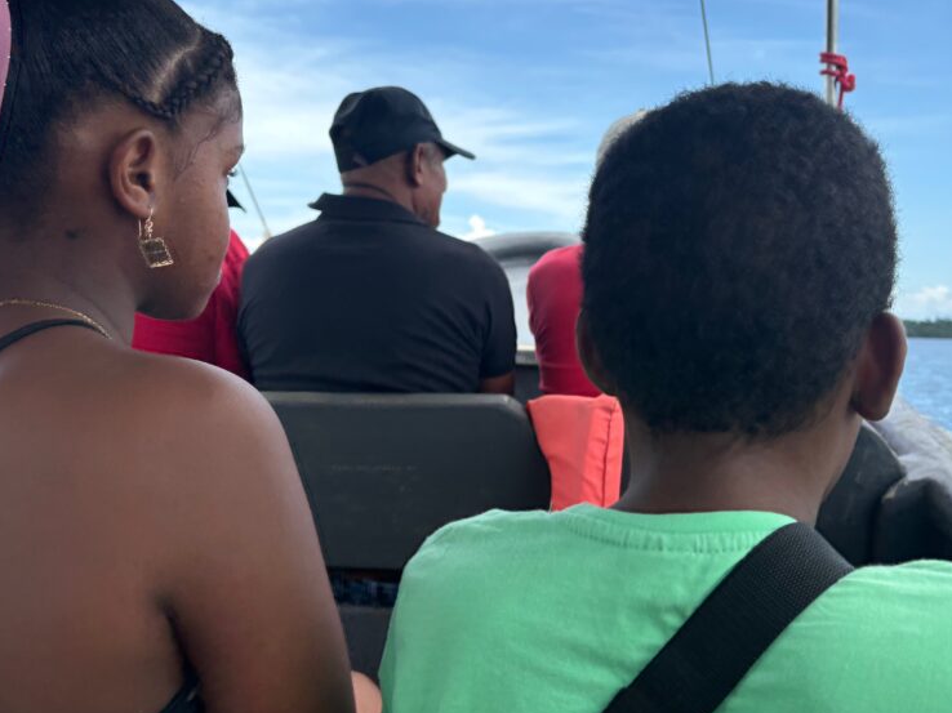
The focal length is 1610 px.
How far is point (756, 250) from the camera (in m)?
1.24
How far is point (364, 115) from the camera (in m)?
2.91
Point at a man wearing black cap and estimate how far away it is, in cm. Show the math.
Pixel: (379, 273)
Edges: (372, 390), (390, 88)
Size in pixels = √((390 - 372)² + (390 - 88)²) = 303 px
Physical size ≈ 47.2 cm
Depth = focal length · physical size / size in pixels = 1610 · 47.2 / 303 = 250.8 cm
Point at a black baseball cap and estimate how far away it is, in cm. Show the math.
Pixel: (383, 128)
Edges: (332, 130), (471, 154)
Size in pixels = √((471 - 332)² + (154 - 130)²) = 141 px
Physical size ≈ 25.2 cm
Depth = focal length · physical size / size in pixels = 1610 · 25.2 / 141 = 287.7 cm
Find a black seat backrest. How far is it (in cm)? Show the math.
Pixel: (405, 467)
Edges: (301, 475), (543, 459)
Size in pixels = √((543 - 301)² + (475 - 459)²) = 243 px
Physical size ≈ 36.2 cm
Depth = focal length · physical size / size in pixels = 1610 · 36.2 / 243 = 239.8 cm
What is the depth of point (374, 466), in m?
2.41
